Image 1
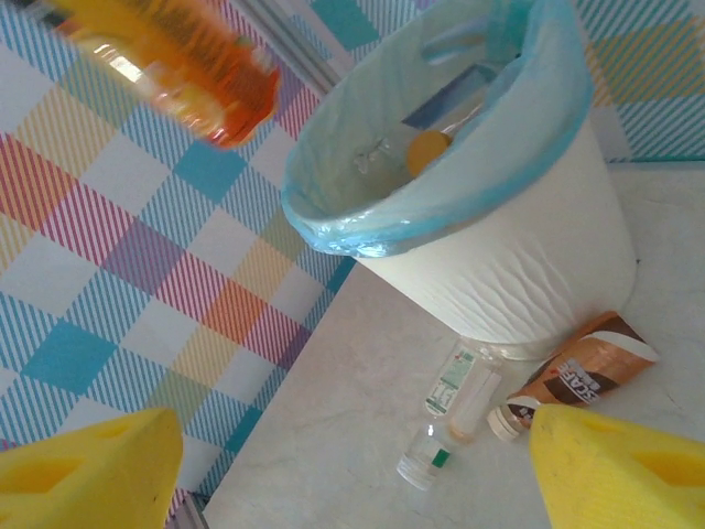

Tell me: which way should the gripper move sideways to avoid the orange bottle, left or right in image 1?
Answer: right
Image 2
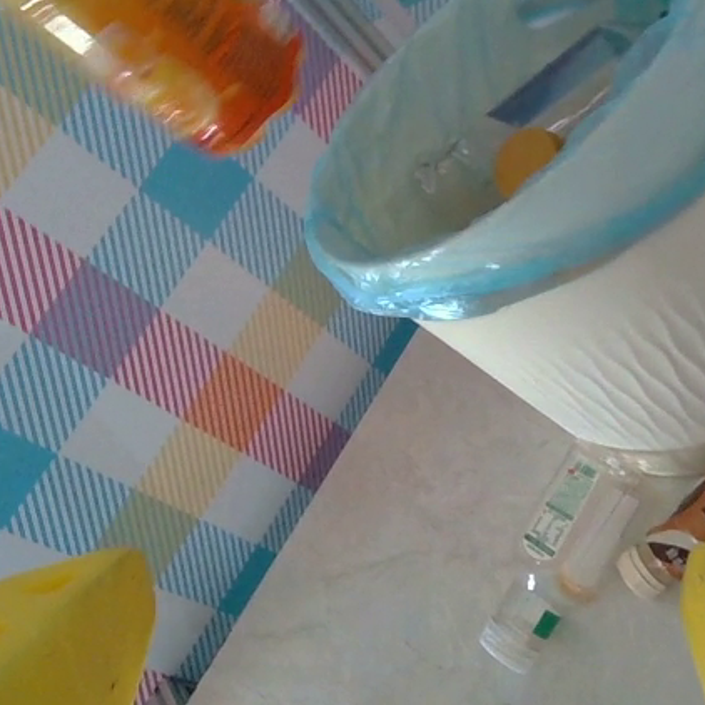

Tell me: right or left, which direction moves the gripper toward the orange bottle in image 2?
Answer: left
